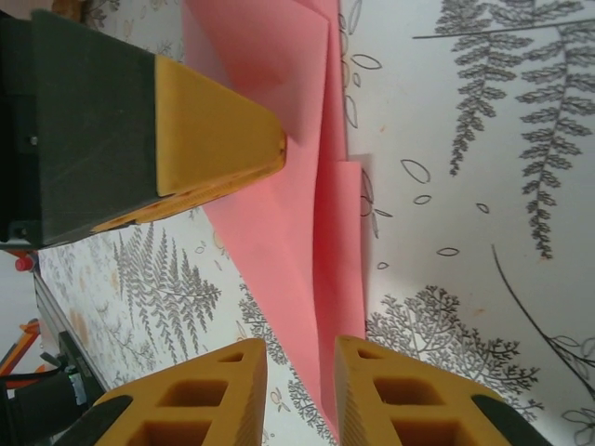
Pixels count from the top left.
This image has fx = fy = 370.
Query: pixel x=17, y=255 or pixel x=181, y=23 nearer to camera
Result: pixel x=181, y=23
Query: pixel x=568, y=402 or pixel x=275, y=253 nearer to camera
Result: pixel x=568, y=402
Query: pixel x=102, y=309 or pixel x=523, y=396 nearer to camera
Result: pixel x=523, y=396
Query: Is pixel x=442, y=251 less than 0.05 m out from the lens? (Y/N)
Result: N
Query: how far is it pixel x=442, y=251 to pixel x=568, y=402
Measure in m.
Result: roughly 0.043 m
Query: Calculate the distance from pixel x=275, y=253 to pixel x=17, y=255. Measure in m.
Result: roughly 0.663 m
